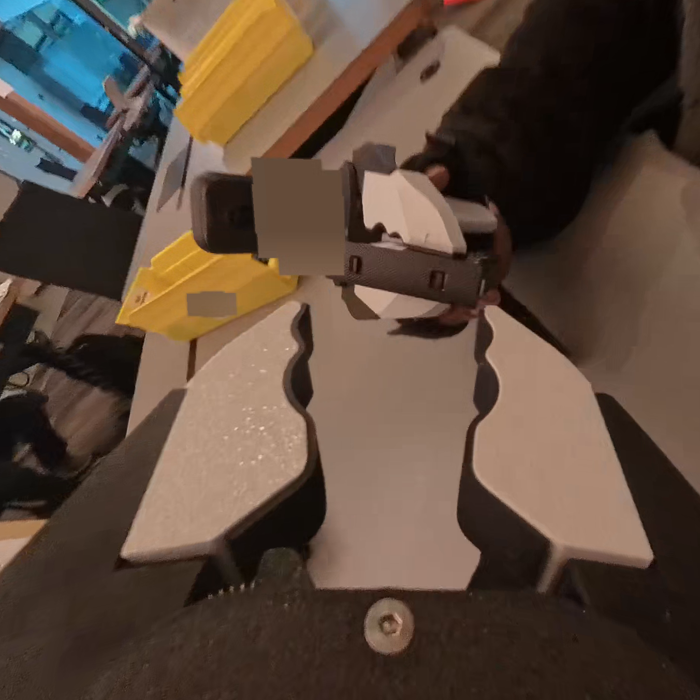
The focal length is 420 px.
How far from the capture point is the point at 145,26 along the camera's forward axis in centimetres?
124.9

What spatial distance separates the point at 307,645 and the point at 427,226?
0.136m

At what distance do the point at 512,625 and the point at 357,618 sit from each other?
1.8 centimetres

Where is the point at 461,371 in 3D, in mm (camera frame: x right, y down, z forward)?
(91, 17, 323)

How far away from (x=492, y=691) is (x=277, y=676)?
2.3cm

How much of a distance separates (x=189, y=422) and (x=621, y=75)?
353mm

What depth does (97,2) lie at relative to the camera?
4874 millimetres

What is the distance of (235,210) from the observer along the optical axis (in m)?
0.243

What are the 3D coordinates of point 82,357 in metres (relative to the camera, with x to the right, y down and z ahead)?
(-1.394, 0.034, 2.417)

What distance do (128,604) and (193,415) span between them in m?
0.035

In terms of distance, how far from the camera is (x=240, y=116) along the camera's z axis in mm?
831

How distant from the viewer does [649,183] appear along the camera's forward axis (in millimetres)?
276

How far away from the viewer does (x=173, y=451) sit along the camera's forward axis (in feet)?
0.263

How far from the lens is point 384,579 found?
296 mm

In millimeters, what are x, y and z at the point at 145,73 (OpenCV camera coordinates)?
(-2133, -2979, 4685)

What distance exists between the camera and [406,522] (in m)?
0.302

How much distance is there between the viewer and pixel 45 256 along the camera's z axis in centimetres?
127.2
